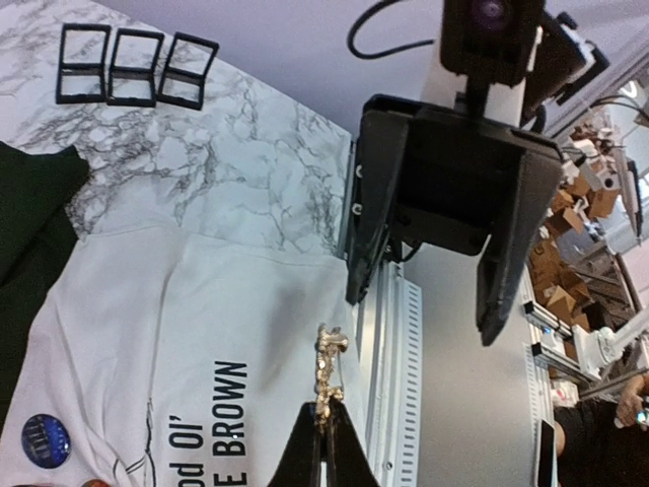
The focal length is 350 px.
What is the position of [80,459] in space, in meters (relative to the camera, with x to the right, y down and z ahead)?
(-0.180, 0.165, 0.178)

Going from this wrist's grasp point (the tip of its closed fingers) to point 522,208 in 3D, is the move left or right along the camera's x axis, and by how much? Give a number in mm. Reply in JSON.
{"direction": "right", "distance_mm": 74}

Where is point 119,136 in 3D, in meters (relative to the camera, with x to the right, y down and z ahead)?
(-0.244, -0.123, 0.356)

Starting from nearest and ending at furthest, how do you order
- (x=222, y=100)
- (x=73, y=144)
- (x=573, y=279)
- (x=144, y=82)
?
1. (x=73, y=144)
2. (x=144, y=82)
3. (x=222, y=100)
4. (x=573, y=279)

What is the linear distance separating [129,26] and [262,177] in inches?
15.30

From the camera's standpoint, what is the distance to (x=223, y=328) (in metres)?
0.31

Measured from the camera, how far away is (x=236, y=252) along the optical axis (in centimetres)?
36.8

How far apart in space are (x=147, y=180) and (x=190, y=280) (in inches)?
5.14

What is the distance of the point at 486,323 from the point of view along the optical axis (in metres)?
0.11

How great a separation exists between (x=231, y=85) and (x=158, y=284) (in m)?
0.37

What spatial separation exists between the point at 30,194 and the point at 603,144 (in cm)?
437.5

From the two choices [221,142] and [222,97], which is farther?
[222,97]

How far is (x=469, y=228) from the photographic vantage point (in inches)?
6.36

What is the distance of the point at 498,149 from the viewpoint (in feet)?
0.43

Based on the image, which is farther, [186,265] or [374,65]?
[374,65]

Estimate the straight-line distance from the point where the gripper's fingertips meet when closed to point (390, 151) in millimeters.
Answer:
99

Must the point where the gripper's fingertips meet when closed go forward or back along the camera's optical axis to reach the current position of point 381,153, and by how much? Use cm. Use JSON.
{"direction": "forward", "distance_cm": 3.9}

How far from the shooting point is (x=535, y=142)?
0.446 ft

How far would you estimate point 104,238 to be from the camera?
0.29 m

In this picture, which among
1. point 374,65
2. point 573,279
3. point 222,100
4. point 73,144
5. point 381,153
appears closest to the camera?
point 381,153

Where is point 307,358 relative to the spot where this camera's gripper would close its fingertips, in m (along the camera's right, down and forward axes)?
(-0.015, 0.072, 0.254)

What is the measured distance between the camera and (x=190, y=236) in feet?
1.13

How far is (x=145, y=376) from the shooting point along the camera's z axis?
0.812 feet

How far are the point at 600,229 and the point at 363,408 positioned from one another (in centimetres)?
456.3

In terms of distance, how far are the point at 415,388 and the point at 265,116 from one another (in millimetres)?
462

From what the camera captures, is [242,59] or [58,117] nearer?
[58,117]

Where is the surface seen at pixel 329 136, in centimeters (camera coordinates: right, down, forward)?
(1.3, -18.1, 59.3)
